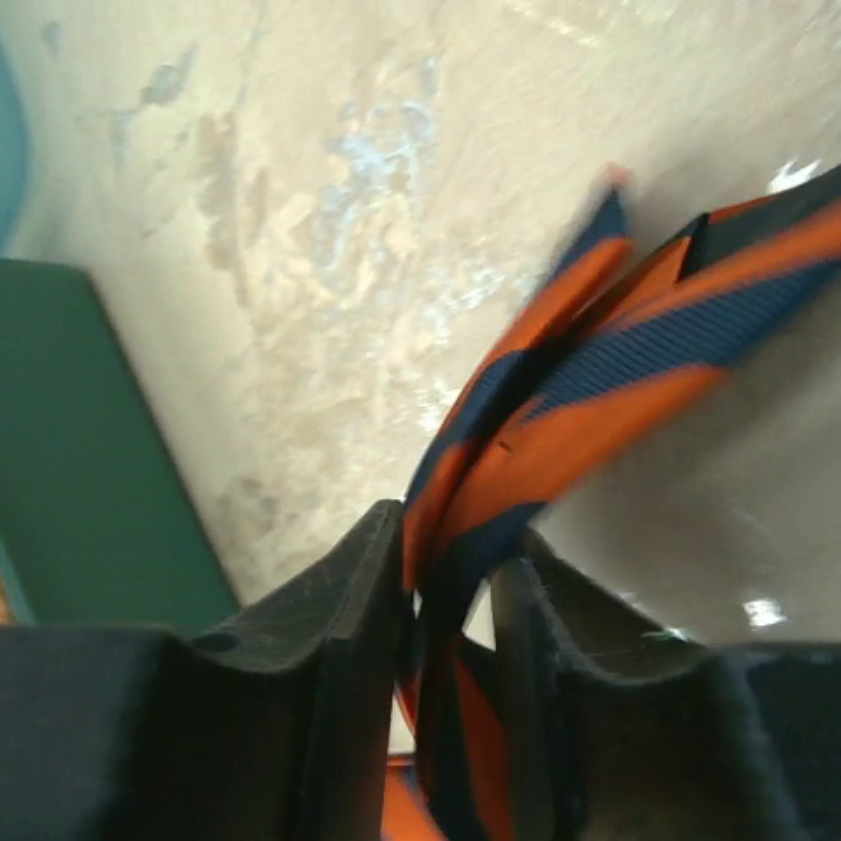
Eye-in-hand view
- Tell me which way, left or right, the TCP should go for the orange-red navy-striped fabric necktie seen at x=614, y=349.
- My answer: right.
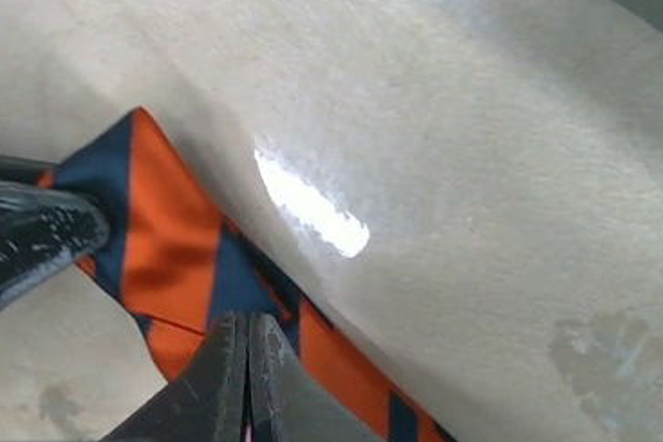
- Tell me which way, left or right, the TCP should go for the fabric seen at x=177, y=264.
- My answer: left.
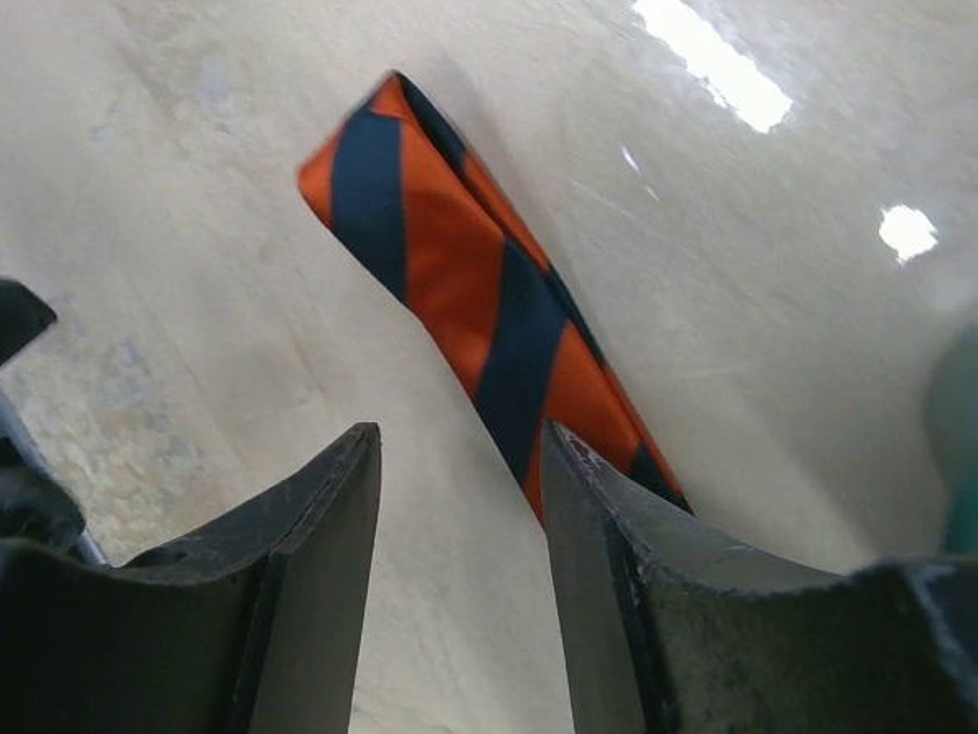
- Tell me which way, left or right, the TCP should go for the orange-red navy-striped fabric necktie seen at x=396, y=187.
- My answer: left.
